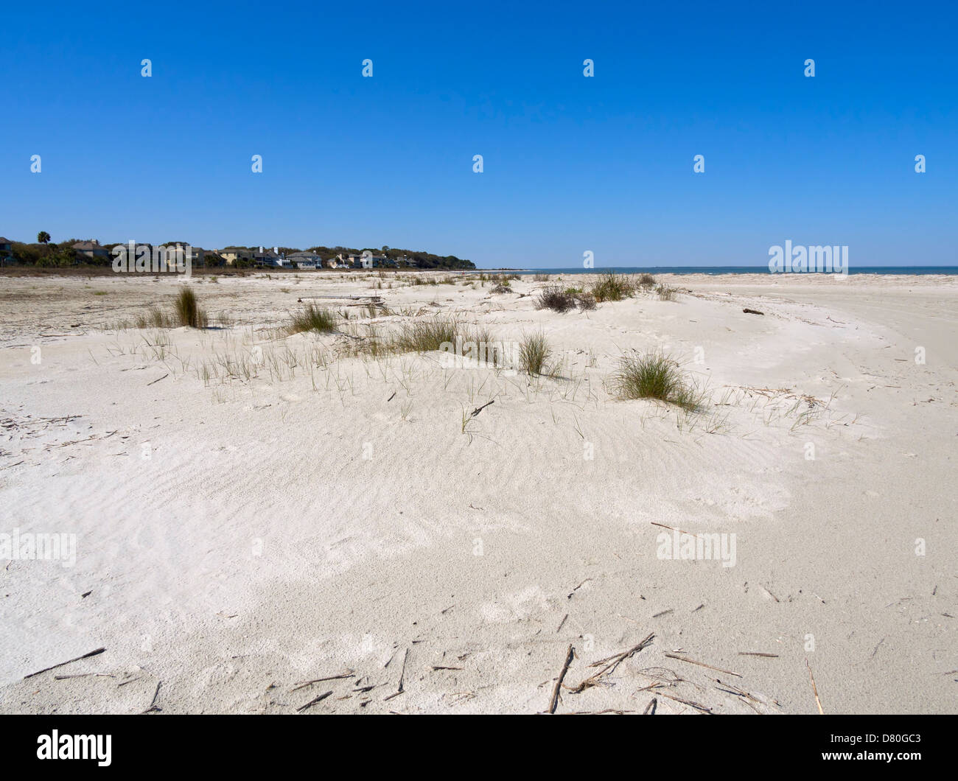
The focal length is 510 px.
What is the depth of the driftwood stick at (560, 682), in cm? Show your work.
Opposite edges: (572, 645), (549, 713)
Physical span ≈ 26.1 cm
Apparent span = sqrt((572 - 549)^2 + (713 - 645)^2) = 72 px
Distance from the camera = focal length * physical span / apparent span = 510 * 26.1 / 72 = 184.9 cm
